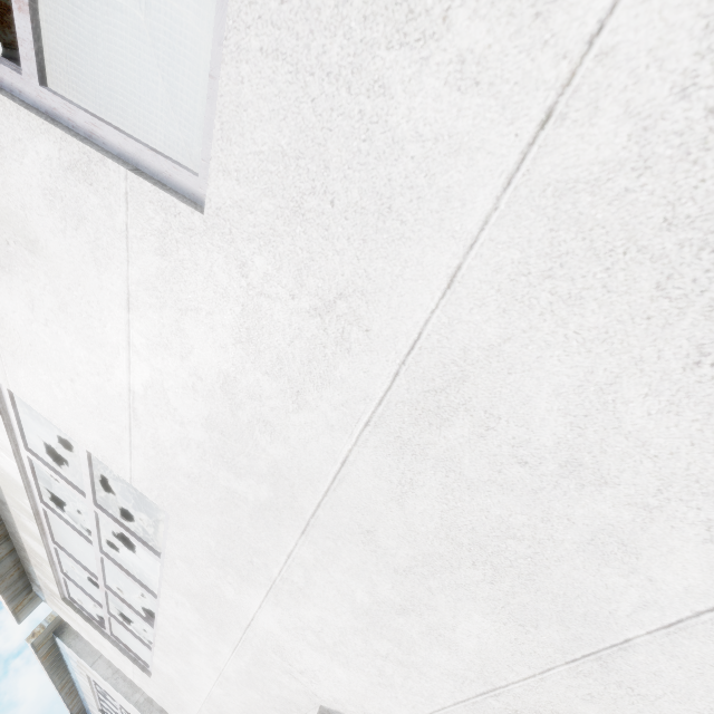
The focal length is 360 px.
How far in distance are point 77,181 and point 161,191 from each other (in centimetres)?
52

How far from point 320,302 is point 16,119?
5.48 feet

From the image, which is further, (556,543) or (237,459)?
(237,459)

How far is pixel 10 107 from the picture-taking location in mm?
1595

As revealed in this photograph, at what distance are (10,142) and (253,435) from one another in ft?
5.96

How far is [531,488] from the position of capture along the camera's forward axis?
4.30ft

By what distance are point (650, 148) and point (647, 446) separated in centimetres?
82

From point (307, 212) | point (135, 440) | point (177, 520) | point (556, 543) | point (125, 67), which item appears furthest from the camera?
point (125, 67)

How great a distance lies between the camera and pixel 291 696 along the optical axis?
11.1ft

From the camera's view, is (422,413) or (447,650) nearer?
(422,413)

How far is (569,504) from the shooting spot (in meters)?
1.28

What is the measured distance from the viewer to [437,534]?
5.32 ft

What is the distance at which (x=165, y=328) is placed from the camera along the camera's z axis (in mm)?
1807

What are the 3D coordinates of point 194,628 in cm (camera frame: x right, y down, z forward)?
(-171, 286, 376)

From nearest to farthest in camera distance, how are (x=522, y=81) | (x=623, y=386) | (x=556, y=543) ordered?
(x=522, y=81), (x=623, y=386), (x=556, y=543)

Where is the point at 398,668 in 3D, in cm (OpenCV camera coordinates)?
(27, 201, 230)

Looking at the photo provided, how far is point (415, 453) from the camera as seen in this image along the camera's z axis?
147 cm

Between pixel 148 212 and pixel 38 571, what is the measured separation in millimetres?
7694

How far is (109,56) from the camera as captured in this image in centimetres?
367

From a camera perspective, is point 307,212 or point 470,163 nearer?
point 470,163

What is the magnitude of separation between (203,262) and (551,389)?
1.41 metres

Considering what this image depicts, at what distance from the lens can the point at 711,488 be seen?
105 cm

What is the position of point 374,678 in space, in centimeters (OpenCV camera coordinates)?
(12, 226, 251)
